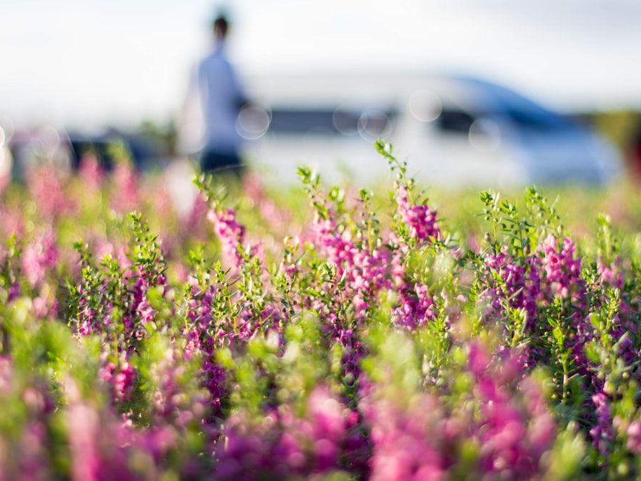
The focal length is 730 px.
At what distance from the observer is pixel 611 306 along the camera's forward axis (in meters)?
2.67

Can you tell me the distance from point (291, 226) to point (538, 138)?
10.2m

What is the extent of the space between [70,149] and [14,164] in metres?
6.87

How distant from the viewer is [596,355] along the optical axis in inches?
86.5

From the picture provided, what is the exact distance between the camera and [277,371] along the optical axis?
2.30 metres

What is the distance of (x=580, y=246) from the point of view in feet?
11.9

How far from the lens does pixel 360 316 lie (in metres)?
2.88

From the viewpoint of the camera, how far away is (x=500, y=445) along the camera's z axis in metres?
1.81

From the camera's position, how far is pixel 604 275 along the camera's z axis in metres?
3.24

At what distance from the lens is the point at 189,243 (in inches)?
211

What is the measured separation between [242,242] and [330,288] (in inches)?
22.4

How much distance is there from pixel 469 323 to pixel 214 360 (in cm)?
91

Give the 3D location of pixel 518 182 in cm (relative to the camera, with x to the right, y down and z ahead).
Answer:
(311, -91, 1153)

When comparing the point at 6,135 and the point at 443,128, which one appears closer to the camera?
the point at 443,128

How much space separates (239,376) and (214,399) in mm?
549

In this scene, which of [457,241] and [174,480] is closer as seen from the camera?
[174,480]

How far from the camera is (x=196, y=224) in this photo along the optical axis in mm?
5725

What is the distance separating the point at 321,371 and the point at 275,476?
13.9 inches

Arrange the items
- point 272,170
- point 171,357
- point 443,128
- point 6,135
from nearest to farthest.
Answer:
point 171,357 → point 272,170 → point 443,128 → point 6,135

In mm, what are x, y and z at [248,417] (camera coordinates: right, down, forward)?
(-200, 493, 2034)

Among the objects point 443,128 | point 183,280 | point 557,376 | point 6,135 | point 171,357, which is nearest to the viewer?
point 171,357

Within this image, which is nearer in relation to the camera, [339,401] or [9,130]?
[339,401]

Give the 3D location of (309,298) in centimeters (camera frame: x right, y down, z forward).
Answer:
(-5, 24, 307)
